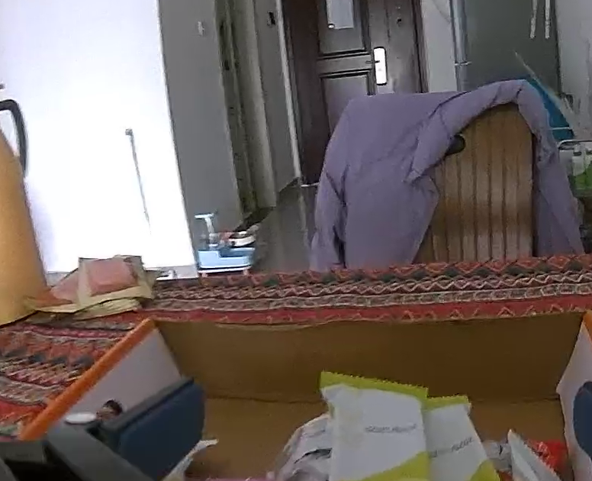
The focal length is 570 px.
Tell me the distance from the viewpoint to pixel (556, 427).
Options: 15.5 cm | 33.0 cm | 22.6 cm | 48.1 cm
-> 33.0 cm
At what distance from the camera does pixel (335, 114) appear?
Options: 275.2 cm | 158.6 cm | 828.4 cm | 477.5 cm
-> 477.5 cm
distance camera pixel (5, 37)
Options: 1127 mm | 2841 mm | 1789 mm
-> 2841 mm
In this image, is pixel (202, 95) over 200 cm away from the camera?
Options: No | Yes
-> Yes
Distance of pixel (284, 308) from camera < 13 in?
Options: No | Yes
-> No
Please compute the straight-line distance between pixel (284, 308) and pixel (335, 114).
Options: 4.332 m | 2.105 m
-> 4.332 m
